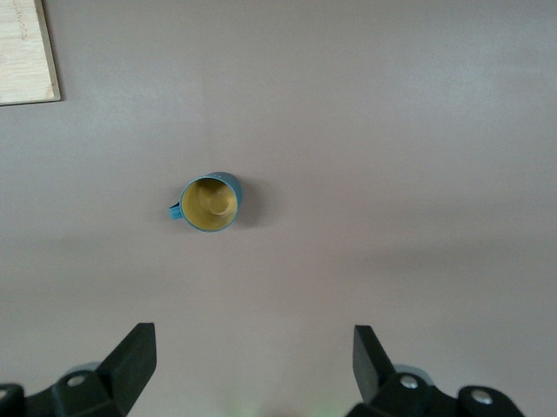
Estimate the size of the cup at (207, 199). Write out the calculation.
Physical size ~ 8.9 cm
Endpoints: (196, 227), (219, 172)
Size in the image = sqrt((219 - 196)**2 + (227 - 172)**2) = 60 px
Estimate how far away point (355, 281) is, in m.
0.60
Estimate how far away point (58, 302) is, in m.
0.61
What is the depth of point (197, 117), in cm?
54.4
